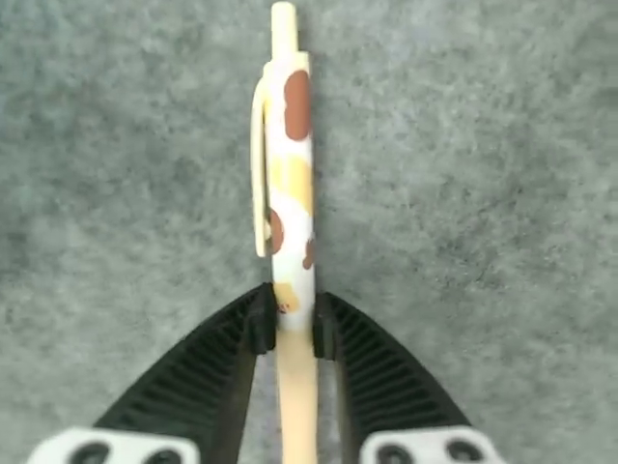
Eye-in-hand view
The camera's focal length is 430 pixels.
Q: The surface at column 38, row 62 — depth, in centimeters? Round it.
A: 10 cm
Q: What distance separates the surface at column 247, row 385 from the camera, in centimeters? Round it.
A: 10 cm
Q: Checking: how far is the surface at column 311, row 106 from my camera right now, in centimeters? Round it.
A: 11 cm
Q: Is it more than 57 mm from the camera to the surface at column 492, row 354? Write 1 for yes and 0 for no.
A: 1
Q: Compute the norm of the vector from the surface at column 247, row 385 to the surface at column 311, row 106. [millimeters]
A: 69 mm
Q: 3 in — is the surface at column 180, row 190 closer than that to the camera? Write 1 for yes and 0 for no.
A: 0
